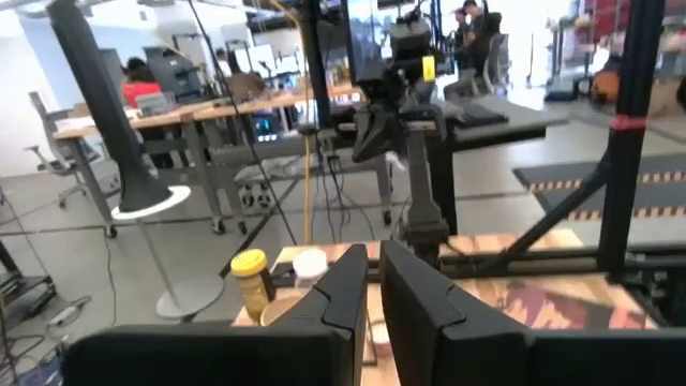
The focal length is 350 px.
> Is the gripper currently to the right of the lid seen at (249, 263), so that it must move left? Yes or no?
Yes
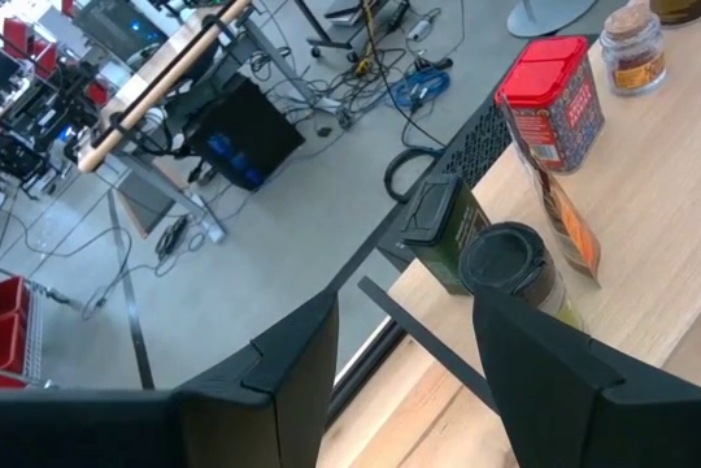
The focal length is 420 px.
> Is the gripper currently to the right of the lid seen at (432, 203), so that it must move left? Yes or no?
No
